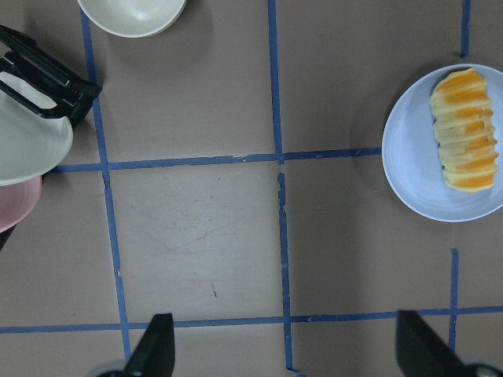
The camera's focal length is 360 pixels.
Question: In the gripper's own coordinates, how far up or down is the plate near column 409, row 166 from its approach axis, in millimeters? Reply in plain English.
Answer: The up/down offset of the plate near column 409, row 166 from the tool axis, in the gripper frame, is 52 mm up.

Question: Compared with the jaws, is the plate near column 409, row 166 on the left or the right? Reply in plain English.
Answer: Compared with the jaws, the plate near column 409, row 166 is off to the right.

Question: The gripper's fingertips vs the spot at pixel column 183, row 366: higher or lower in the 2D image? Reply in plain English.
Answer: In the 2D image, the gripper's fingertips appear higher than the spot at pixel column 183, row 366.

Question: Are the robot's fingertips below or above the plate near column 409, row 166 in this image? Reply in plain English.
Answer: The robot's fingertips appear below the plate near column 409, row 166 in the image.

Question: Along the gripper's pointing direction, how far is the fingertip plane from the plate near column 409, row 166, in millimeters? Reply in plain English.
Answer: Along the tool axis, the plate near column 409, row 166 sits beyond the tool tip by 339 mm.

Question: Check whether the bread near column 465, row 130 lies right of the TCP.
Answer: Yes

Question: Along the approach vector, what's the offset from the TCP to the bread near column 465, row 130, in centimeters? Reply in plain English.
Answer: Along where the gripper points, the separation between its tips and the bread near column 465, row 130 is 29.3 cm.

